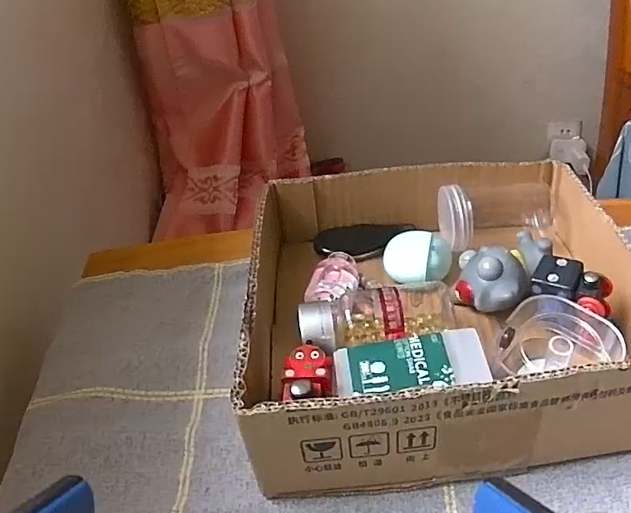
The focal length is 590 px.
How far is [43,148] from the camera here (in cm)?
57.9

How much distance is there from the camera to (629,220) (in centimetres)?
51.9

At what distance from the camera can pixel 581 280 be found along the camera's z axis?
0.340 metres

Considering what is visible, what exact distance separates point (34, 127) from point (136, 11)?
0.363 meters

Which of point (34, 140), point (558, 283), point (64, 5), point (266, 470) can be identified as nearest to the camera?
point (266, 470)

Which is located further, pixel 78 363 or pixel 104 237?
pixel 104 237

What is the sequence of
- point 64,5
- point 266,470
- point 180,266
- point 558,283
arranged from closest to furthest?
1. point 266,470
2. point 558,283
3. point 180,266
4. point 64,5

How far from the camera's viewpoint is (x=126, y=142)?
2.807ft

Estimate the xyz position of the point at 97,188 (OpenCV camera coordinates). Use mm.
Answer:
(-282, -95, 725)

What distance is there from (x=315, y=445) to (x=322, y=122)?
1.066 meters

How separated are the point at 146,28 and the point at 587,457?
0.817 m

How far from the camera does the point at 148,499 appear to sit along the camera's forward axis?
0.311 meters

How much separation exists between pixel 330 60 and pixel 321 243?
0.826m

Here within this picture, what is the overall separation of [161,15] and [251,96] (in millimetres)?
195

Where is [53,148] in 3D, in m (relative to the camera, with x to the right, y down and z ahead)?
(-0.289, -0.129, 0.604)

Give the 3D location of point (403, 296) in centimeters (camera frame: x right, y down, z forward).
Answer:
(6.4, 2.8, 42.4)

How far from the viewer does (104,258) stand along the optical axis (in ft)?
1.755

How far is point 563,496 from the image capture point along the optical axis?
0.951ft

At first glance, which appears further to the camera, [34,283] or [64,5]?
[64,5]

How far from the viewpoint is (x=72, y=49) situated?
0.668 meters

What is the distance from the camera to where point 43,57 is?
584 millimetres

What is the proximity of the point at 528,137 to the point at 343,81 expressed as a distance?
0.452m
